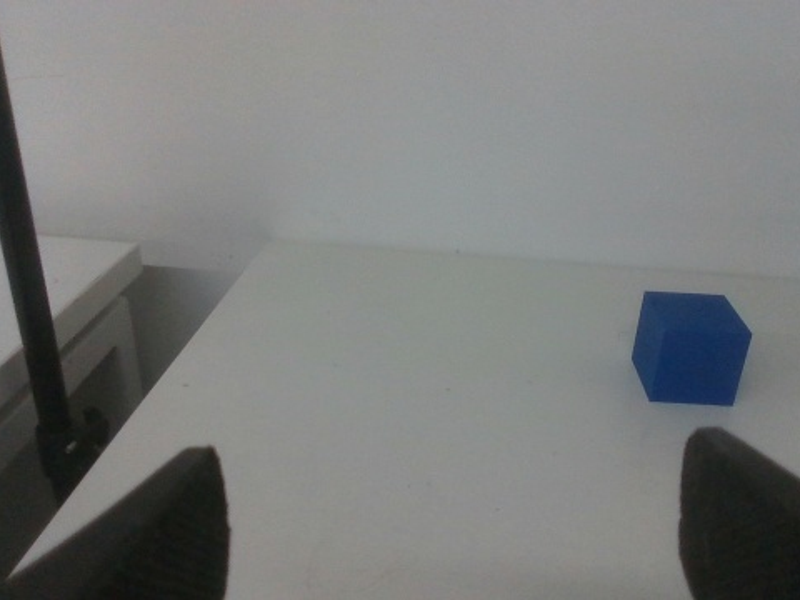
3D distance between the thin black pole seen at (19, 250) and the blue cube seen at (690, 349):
39.6cm.
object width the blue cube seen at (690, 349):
7.1cm.
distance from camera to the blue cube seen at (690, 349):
44.5cm.
